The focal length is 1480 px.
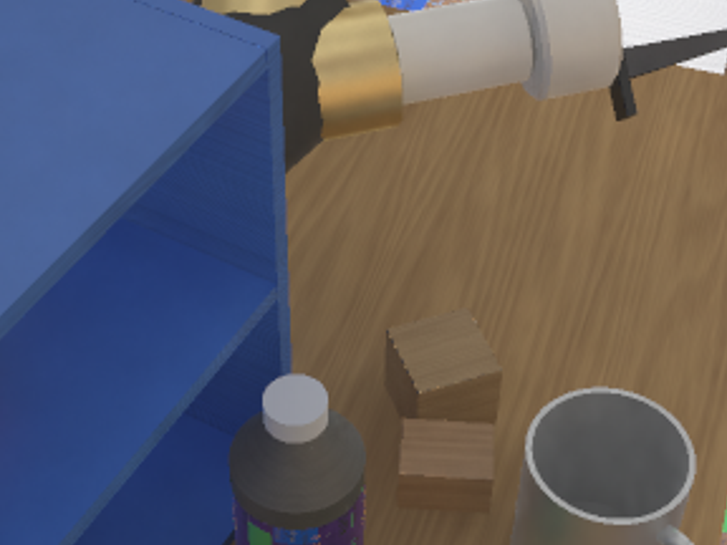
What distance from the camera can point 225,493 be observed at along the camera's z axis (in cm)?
79.7

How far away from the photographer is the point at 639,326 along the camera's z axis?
89.7 centimetres

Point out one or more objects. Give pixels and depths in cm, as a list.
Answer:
- block [445,465]: 78.5 cm

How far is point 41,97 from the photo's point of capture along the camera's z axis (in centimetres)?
58.5

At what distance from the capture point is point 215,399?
80.7 centimetres

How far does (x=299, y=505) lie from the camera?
0.683 metres

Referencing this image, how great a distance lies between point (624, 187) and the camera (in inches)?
38.67

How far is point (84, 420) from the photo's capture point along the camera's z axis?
2.139 feet
